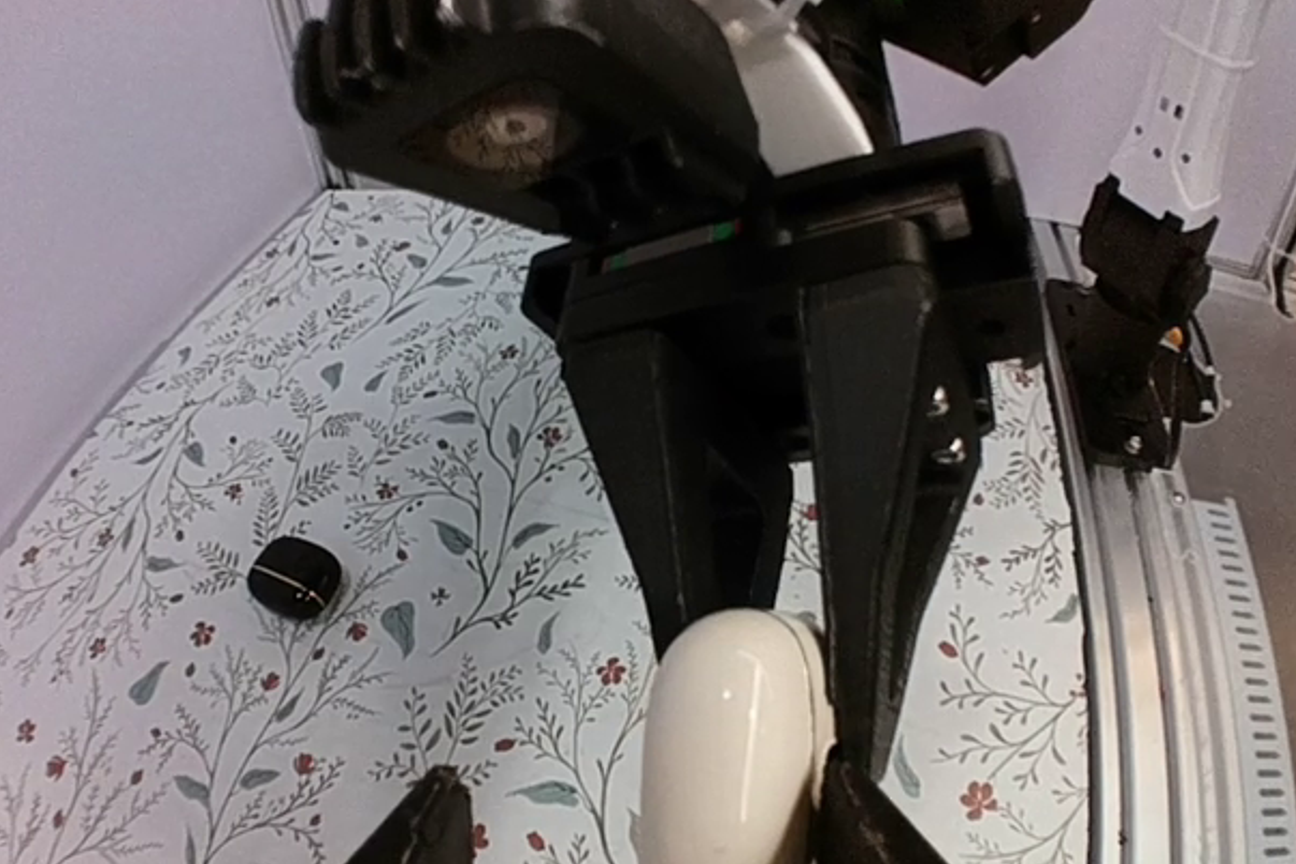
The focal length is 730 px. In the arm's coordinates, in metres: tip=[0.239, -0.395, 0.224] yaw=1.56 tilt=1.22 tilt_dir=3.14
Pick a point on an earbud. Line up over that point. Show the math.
Earbud: pixel (742, 723)
Going straight down, the gripper lands at: (645, 801)
Error right in the picture ≈ 0.014 m
Error up in the picture ≈ 0.007 m
Picture right, in the arm's axes = (cos(yaw), sin(yaw)) = (cos(1.56), sin(1.56)) = (0.011, 1.000)
Picture up, in the arm's axes = (-sin(yaw), cos(yaw)) = (-1.000, 0.011)
Move = error right · picture right + error up · picture up = 0.014 · (0.011, 1.000) + 0.007 · (-1.000, 0.011) = (-0.007, 0.014) m
New position = tip + move = (0.239, -0.395) + (-0.007, 0.014) = (0.232, -0.381) m
Distance to move = √((-0.007)² + 0.014²) = 0.016 m
Already lined up (within 0.02 m)? 0.016 < 0.02, so yes
